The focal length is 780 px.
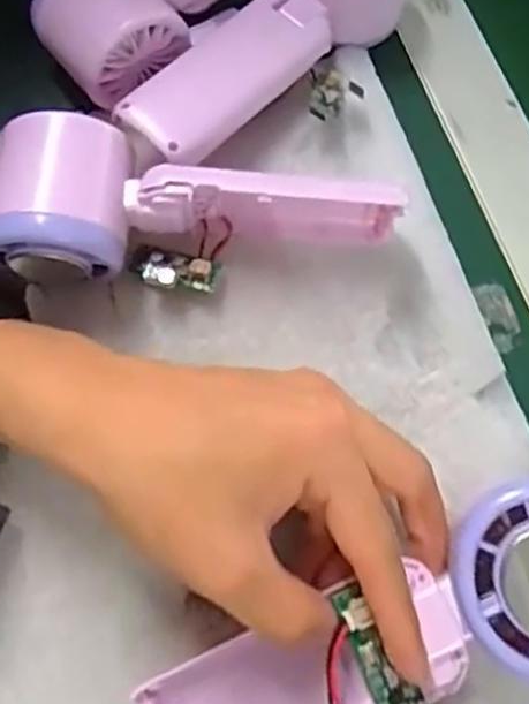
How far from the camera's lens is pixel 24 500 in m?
0.306

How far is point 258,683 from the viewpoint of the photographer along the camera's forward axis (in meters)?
0.297

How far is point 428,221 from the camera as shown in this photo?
13.19 inches

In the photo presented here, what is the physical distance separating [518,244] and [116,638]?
0.226 metres

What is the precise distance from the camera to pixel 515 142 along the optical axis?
0.359 meters

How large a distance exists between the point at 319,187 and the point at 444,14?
15.4 centimetres

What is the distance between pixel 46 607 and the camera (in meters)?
0.307

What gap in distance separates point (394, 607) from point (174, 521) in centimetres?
7.3

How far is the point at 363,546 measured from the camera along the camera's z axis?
259mm

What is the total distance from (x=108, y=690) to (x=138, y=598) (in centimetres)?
2.9

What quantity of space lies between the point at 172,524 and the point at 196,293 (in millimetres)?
108

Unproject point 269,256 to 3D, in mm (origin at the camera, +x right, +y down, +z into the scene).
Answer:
(2, -43, 332)

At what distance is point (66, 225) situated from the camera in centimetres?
28.1

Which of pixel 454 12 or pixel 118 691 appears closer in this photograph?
pixel 118 691

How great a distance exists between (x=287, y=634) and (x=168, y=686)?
0.193 ft

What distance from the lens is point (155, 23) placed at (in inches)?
12.30

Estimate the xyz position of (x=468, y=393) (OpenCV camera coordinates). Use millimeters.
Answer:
(82, 13, 324)

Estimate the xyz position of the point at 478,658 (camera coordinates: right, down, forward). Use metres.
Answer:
(0.074, 0.100, 0.298)

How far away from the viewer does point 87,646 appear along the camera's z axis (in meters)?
0.306
